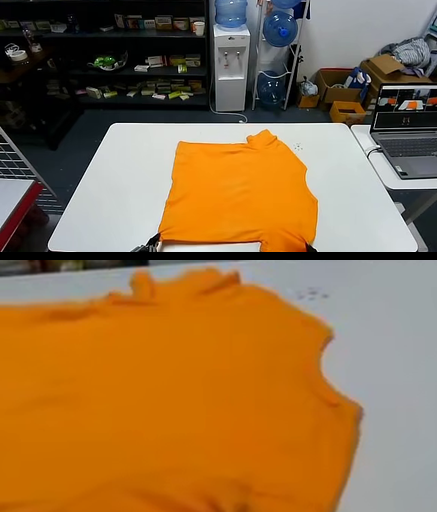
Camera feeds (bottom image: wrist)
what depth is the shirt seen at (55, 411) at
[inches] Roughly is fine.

That's 17 inches.

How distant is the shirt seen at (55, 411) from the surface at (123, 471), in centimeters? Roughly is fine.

About 11 centimeters apart.

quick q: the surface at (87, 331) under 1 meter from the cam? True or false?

true

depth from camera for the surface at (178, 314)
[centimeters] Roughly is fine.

The camera is 58 centimeters from the surface at (178, 314).

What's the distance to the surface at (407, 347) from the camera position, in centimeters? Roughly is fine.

Approximately 48 centimeters.

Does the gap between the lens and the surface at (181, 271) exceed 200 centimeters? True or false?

false

